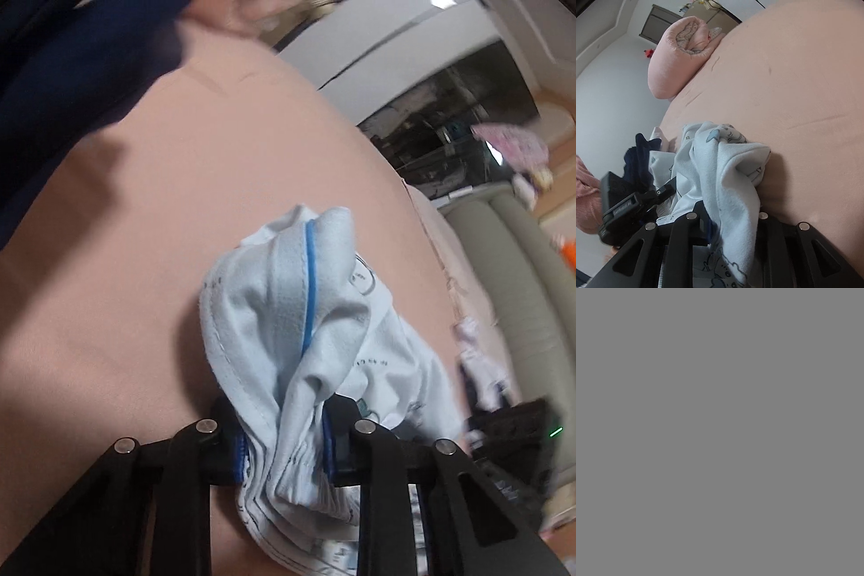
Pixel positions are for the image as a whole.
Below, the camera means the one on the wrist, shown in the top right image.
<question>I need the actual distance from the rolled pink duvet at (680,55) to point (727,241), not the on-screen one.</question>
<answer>81.7 centimetres.</answer>
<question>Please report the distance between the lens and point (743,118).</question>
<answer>17.6 centimetres.</answer>
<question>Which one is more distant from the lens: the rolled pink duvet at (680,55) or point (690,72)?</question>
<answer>Point (690,72).</answer>
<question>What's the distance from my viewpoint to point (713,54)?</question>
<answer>66.5 centimetres.</answer>
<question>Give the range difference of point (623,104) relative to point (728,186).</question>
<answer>158.4 centimetres.</answer>
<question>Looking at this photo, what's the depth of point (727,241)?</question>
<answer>6.5 centimetres.</answer>
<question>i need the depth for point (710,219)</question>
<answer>7.8 centimetres.</answer>
